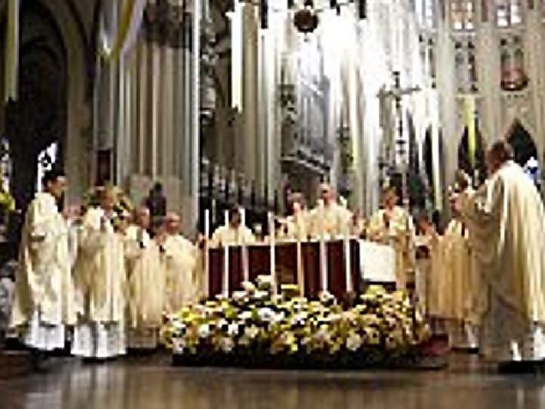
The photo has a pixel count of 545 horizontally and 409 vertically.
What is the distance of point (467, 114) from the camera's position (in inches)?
596

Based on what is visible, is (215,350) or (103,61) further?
(103,61)

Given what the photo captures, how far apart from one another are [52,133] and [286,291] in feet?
45.1

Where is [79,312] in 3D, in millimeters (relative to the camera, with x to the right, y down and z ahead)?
(-2257, 1264, 8544)

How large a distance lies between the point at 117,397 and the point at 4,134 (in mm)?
15106

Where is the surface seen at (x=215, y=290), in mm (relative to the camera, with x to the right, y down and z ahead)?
(-636, 959, 8144)

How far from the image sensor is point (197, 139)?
14838 millimetres

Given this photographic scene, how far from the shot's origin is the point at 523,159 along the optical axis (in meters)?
38.9

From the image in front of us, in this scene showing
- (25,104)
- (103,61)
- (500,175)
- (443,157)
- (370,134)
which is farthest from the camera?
(443,157)

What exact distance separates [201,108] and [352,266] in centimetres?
933

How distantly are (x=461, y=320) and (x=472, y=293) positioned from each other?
256 cm

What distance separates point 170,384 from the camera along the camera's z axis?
5.45 meters

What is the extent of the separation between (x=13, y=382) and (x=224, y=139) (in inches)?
551

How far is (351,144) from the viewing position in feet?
84.6

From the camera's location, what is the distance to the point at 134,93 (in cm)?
1433

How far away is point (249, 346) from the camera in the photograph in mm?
6993

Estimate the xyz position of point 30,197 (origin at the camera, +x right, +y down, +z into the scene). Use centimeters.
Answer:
(-642, -17, 1937)

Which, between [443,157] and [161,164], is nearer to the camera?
[161,164]

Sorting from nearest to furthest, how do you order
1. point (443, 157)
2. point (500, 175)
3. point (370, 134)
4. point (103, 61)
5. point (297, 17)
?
point (500, 175)
point (297, 17)
point (103, 61)
point (370, 134)
point (443, 157)

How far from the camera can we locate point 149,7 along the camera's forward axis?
46.8ft

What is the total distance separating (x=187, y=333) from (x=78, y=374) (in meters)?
1.16

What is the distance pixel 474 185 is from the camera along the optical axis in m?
10.6

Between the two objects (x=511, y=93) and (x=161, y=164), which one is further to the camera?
(x=511, y=93)
